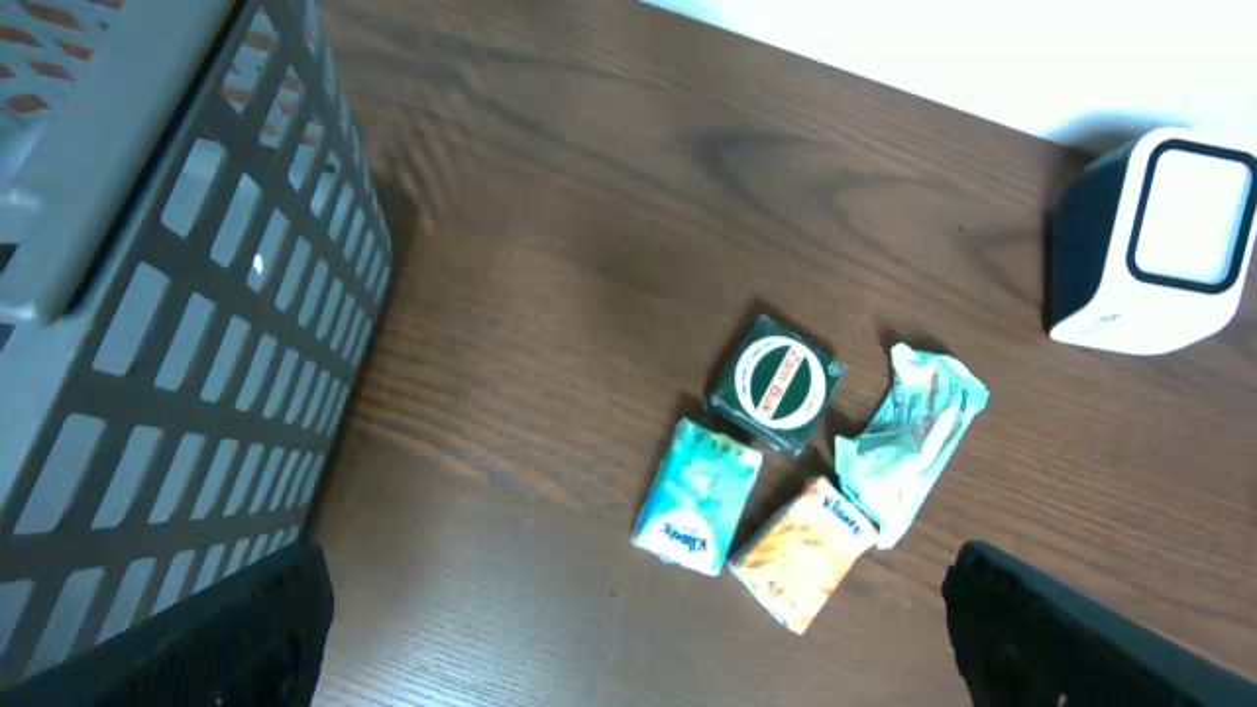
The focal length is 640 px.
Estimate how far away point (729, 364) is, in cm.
38.3
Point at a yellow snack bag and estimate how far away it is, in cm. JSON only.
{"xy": [792, 566], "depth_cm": 35.1}
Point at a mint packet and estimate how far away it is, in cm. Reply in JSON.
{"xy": [888, 462], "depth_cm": 36.3}
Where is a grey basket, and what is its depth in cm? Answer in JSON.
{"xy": [199, 244], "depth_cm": 16.2}
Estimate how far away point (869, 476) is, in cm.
36.5
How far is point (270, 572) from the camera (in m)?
0.085
